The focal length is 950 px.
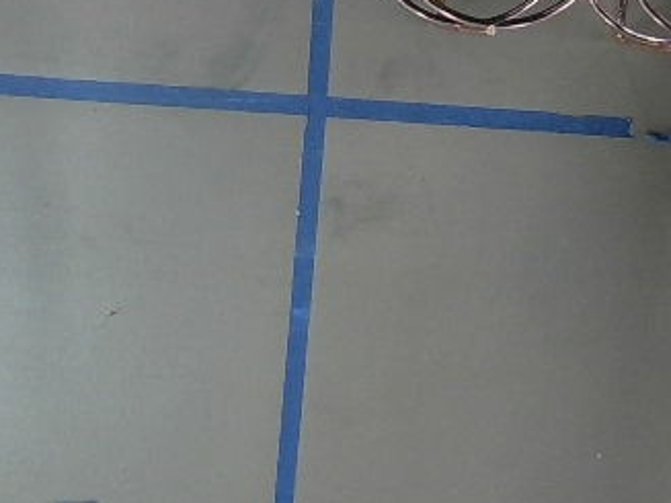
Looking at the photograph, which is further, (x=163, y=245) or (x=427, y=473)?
(x=427, y=473)

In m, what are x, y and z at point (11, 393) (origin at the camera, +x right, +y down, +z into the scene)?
(-0.163, 0.071, 0.482)

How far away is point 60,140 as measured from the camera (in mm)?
452

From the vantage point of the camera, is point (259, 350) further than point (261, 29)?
Yes

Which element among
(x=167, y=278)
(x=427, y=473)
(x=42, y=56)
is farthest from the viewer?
(x=427, y=473)

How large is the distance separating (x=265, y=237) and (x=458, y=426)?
13.9cm

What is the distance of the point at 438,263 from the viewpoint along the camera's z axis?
1.556ft

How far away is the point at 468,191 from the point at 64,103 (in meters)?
0.20

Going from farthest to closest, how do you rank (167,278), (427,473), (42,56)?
(427,473)
(167,278)
(42,56)

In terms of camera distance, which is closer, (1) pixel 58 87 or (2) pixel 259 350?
(1) pixel 58 87

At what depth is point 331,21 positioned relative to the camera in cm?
44.3

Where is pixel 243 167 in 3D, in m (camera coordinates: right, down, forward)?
(-0.045, -0.041, 0.459)

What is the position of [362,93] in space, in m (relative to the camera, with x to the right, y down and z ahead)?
(0.013, -0.076, 0.452)

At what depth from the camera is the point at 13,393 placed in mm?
482

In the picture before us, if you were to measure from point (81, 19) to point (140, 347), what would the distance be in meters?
0.16

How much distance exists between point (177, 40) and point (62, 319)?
5.90 inches

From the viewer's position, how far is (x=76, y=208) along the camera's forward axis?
1.510ft

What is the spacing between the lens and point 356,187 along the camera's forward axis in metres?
0.46

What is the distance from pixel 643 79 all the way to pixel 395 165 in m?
0.13

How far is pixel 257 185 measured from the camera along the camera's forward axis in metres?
0.46

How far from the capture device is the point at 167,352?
1.575ft

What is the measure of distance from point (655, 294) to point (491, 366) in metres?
0.09

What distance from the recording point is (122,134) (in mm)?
452
